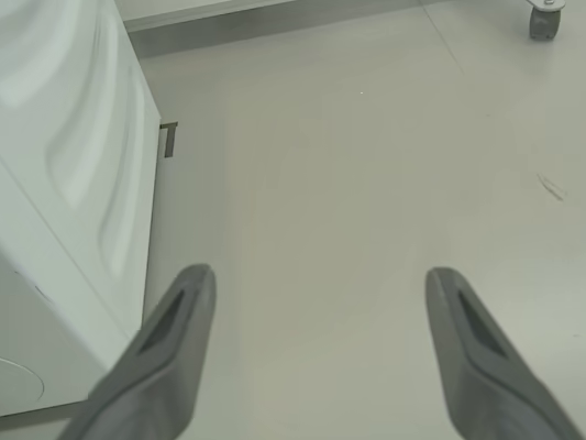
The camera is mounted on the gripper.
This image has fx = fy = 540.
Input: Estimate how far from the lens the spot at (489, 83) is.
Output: 78.5 centimeters.
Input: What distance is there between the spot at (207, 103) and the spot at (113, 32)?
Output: 22.1 centimeters.
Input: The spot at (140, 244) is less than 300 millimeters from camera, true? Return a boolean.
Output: False
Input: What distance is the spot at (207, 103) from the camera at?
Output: 83.9 centimeters.
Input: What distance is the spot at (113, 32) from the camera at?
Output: 63.5 centimeters.
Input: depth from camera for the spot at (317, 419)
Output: 47.2 centimeters.
